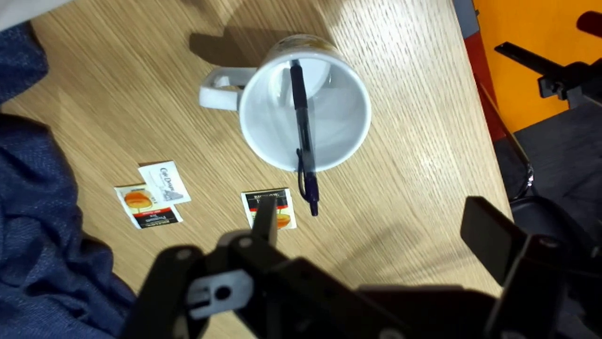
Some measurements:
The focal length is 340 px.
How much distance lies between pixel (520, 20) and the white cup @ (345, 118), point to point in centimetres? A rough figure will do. roughly 93 cm
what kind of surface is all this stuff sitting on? a light wooden tabletop
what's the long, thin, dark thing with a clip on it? a dark pen
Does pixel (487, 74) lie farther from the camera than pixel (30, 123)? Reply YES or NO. YES.
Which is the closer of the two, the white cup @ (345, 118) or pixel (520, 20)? The nearer one is the white cup @ (345, 118).
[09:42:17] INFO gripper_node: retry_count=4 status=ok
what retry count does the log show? 4 retries
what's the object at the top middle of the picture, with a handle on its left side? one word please mug
